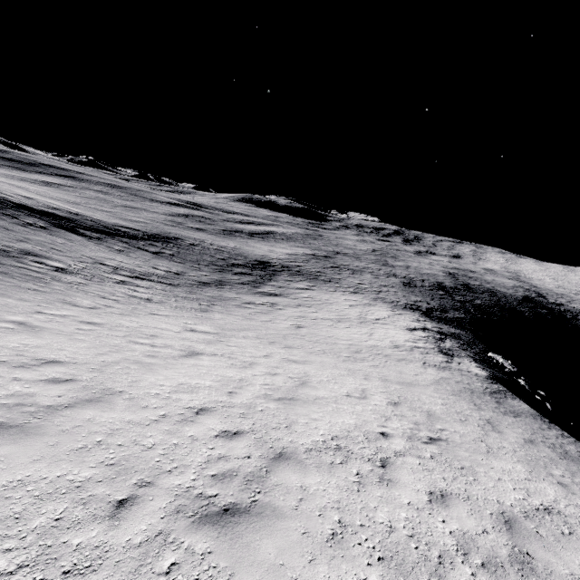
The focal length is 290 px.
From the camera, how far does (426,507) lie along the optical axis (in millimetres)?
5039

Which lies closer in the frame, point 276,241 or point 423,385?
point 423,385

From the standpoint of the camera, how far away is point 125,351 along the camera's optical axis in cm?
930

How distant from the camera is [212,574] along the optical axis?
3215 mm

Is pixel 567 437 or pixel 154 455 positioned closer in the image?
pixel 154 455

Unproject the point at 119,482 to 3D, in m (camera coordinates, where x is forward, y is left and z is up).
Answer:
(4.16, 2.45, -2.77)

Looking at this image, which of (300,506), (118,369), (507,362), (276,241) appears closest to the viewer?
(300,506)

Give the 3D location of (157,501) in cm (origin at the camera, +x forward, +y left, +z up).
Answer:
(398, 182, -291)

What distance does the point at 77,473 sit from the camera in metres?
4.16

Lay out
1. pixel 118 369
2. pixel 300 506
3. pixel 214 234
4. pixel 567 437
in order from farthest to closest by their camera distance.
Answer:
pixel 214 234 > pixel 567 437 > pixel 118 369 > pixel 300 506

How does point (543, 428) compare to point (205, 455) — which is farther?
point (543, 428)

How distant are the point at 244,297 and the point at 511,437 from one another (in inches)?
771

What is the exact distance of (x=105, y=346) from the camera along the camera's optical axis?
924 cm

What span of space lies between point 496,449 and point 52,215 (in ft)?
129

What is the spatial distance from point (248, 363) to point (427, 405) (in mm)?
6394

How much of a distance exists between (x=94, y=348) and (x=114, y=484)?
5964mm

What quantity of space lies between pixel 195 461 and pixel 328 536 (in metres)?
2.39

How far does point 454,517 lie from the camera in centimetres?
493

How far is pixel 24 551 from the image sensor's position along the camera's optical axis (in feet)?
9.88

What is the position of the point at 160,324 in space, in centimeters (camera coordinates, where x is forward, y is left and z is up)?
(1329, 592, -160)

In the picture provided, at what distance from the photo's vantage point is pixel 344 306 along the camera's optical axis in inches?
1112

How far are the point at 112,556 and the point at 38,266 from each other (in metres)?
19.3

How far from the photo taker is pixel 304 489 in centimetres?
483
